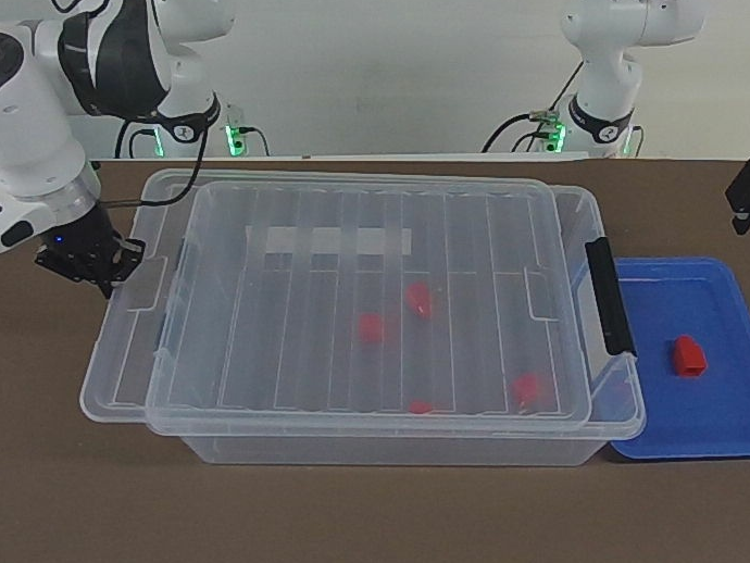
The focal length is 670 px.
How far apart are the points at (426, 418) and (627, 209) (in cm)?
63.5
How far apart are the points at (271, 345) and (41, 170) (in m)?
0.31
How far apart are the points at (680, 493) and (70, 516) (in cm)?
79.9
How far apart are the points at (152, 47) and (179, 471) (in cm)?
54.0
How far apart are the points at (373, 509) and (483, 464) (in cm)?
16.0
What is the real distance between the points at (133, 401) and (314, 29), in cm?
125.3
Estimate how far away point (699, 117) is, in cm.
201.0
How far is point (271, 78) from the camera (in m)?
1.84
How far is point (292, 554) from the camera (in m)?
0.84
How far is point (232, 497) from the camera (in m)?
0.88
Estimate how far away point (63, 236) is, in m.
0.71
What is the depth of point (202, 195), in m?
0.95
